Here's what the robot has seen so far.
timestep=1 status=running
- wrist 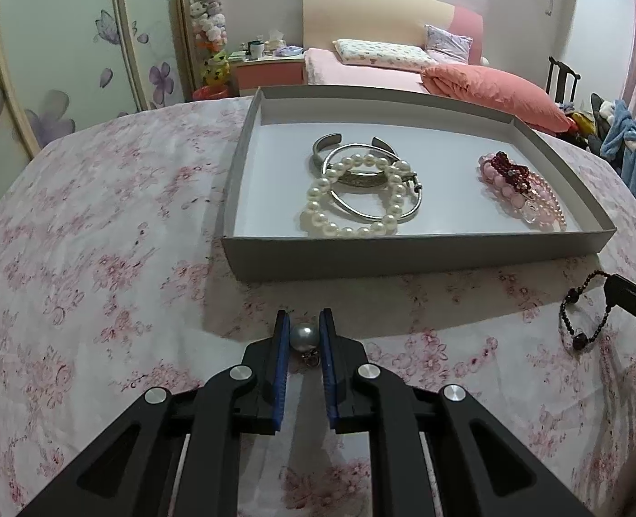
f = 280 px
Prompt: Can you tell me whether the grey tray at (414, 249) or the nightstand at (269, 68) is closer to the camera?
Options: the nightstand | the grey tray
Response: the grey tray

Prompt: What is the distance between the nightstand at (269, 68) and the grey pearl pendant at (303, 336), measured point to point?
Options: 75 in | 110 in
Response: 75 in

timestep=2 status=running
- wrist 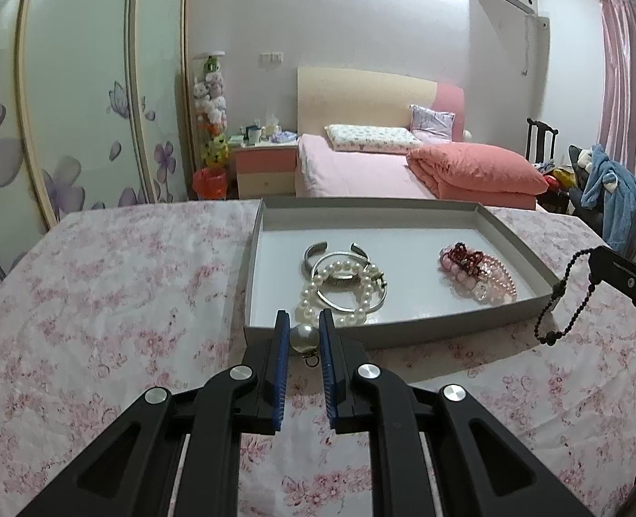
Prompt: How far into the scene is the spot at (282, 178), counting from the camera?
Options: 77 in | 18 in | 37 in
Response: 77 in

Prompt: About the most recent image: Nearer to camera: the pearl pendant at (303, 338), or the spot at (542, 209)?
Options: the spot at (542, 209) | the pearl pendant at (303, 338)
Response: the pearl pendant at (303, 338)

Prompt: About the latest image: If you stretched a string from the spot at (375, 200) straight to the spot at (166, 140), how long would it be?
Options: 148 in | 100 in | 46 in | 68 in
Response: 68 in

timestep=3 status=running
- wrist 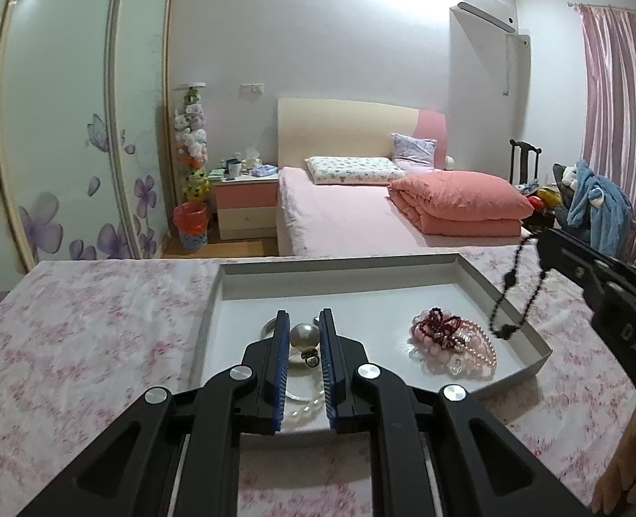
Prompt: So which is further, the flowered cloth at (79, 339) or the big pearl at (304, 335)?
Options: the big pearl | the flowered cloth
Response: the flowered cloth

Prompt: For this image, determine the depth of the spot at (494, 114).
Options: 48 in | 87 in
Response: 87 in

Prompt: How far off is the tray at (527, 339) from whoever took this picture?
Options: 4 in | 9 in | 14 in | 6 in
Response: 9 in

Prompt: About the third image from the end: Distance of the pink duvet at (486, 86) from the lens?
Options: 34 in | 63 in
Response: 34 in

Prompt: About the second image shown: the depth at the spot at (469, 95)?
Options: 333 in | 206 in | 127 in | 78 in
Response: 78 in

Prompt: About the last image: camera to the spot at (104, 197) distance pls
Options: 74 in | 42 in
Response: 42 in

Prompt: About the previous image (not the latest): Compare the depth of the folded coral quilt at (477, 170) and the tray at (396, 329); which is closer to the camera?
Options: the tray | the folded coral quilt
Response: the tray

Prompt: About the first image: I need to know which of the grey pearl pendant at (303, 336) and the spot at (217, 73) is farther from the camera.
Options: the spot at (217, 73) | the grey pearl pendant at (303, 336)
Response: the spot at (217, 73)

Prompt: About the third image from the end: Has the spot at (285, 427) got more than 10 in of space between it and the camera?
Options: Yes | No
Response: No

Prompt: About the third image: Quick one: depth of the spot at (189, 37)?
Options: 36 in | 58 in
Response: 58 in

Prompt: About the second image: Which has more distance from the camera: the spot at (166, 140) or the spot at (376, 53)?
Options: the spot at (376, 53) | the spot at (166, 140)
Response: the spot at (376, 53)

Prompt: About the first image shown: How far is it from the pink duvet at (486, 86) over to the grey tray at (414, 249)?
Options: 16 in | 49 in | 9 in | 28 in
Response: 49 in

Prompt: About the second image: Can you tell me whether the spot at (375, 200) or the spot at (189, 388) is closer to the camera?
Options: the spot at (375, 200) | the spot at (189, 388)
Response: the spot at (189, 388)

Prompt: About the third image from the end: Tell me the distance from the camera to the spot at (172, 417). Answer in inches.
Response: 2 in

